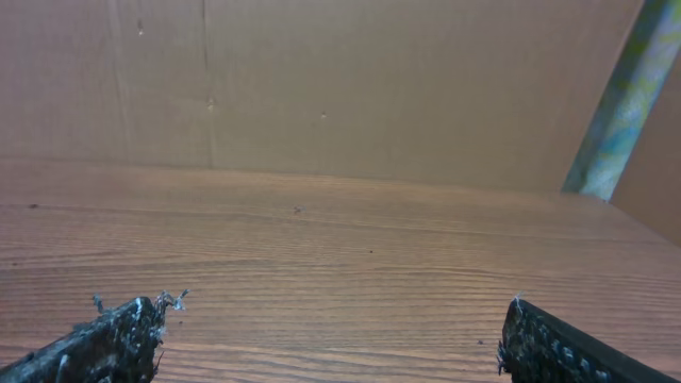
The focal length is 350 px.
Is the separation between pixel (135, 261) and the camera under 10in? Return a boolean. False
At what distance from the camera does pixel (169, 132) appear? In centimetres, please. Approx. 59.9cm.
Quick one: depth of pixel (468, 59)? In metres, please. Approx. 0.562m.
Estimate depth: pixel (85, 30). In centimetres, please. Approx. 52.9cm.
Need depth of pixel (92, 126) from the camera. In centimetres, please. Approx. 59.0cm.
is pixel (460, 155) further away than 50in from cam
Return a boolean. False
